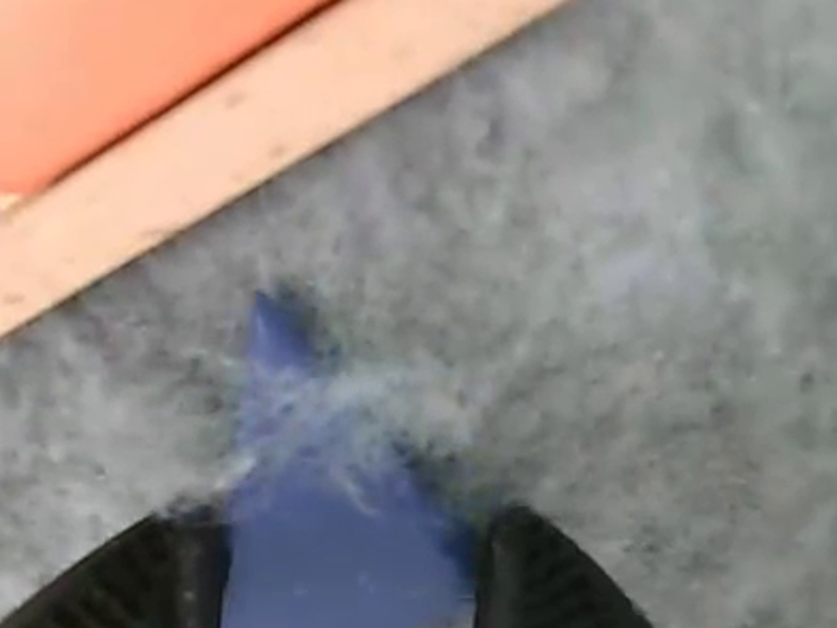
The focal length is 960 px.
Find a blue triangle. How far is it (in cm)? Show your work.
Pixel: (323, 609)
Endpoints: (225, 516), (472, 554)
Apparent span = √((472 − 225)² + (554 − 516)²) = 250 px
Physical span ≈ 3.2 cm
Distance from the camera = focal length × physical span ÷ apparent span = 960 × 3.2 ÷ 250 = 12.3 cm
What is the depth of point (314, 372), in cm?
11.0
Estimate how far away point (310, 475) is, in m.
0.117
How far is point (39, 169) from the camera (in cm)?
9.2
